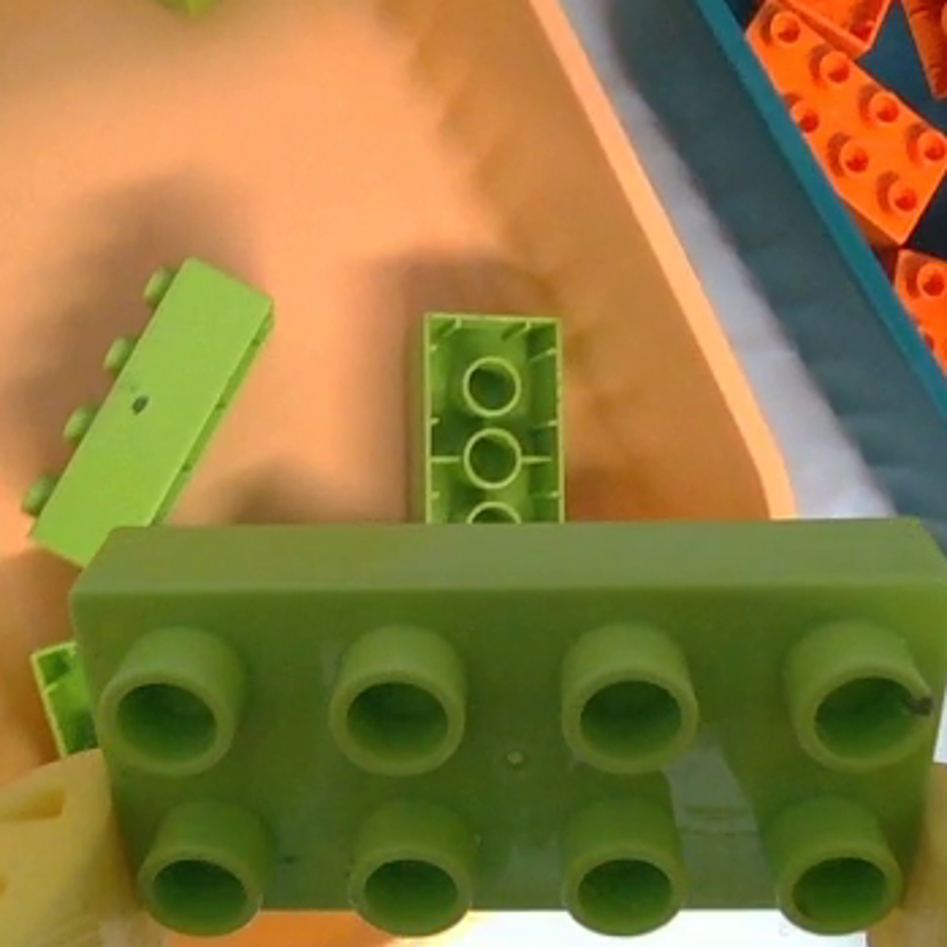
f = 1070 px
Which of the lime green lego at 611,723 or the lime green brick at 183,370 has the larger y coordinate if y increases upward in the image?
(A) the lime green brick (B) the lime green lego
(A)
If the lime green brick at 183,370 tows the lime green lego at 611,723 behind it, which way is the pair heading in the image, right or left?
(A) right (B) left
(B)
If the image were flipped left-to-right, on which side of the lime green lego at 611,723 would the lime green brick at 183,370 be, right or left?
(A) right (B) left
(A)
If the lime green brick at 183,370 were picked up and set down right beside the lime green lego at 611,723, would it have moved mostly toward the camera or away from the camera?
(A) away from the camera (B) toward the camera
(B)
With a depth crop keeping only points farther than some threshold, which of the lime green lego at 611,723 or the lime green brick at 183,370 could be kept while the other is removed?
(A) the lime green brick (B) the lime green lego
(A)
